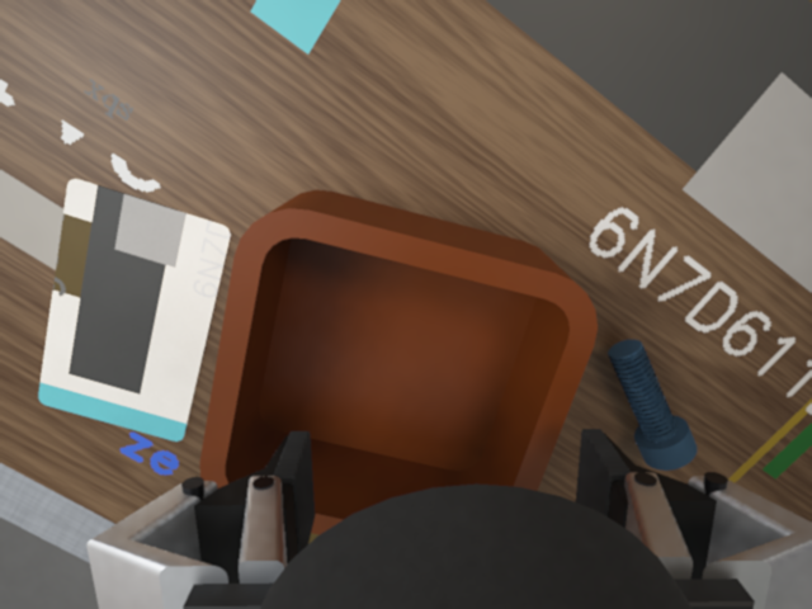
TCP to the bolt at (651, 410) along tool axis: 4cm
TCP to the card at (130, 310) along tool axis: 6cm
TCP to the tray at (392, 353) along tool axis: 5cm
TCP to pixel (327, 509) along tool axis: 2cm
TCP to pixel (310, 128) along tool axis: 6cm
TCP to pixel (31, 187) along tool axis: 6cm
